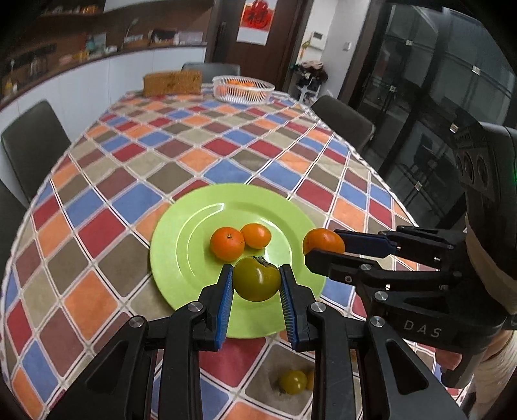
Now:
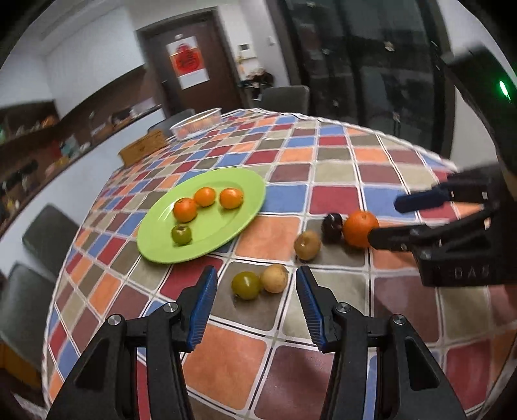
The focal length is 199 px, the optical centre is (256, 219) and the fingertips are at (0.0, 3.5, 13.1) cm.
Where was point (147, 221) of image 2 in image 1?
[166, 221]
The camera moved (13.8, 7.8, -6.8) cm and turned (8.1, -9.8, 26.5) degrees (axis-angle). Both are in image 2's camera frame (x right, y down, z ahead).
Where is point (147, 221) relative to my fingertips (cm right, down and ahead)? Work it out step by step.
Same point in image 1: (166, 221)
Lens distortion: too large to triangulate
Estimated depth: about 30.6 cm
Right of the camera: about -18.8 cm
Down from the camera: about 0.4 cm
Offset = (right, down, depth) - fingertips = (-18.8, 0.4, 30.6) - (0.0, 3.5, 13.1) = (-18.8, -3.1, 17.5) cm
Between the fingers? no
